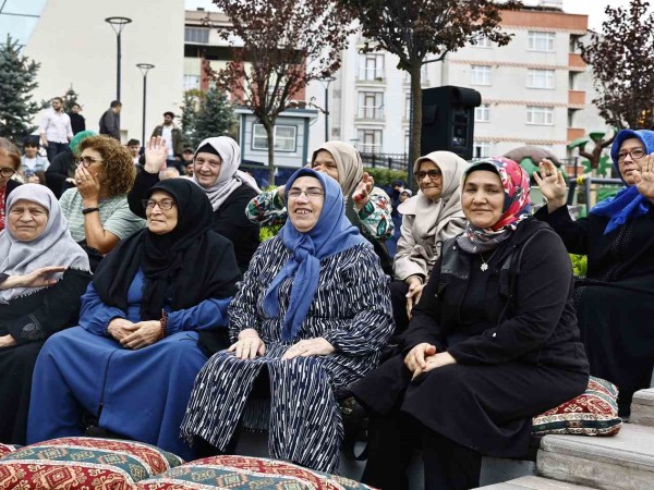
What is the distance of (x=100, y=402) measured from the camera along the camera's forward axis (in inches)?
203

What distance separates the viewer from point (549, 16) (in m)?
63.0

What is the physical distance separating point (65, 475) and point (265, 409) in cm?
123

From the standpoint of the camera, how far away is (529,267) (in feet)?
14.2

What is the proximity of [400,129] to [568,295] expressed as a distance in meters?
55.7

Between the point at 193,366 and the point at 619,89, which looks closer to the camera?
the point at 193,366

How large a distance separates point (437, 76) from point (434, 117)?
177ft

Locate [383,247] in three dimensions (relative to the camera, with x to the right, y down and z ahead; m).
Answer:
(0.36, 0.02, 6.33)

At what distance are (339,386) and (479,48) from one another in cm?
5957

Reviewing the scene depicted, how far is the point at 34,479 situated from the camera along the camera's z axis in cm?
373

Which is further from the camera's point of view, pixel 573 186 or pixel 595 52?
pixel 595 52

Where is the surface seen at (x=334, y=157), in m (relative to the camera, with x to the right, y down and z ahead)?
(0.04, -0.56, 6.31)

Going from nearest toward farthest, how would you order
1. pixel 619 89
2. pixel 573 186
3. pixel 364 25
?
pixel 573 186 < pixel 364 25 < pixel 619 89

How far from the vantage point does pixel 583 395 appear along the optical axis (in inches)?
173

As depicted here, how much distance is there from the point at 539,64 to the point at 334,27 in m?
39.0

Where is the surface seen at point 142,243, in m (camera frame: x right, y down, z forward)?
(-1.03, -0.01, 5.54)

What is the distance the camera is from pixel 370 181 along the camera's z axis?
6.32m

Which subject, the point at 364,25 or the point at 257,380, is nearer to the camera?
the point at 257,380

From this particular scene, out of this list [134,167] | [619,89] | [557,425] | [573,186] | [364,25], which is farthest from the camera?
[619,89]

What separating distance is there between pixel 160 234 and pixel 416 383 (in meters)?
1.85

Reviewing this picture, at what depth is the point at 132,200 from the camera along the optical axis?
609 centimetres

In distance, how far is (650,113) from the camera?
2734cm

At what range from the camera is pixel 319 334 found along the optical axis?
4930 millimetres
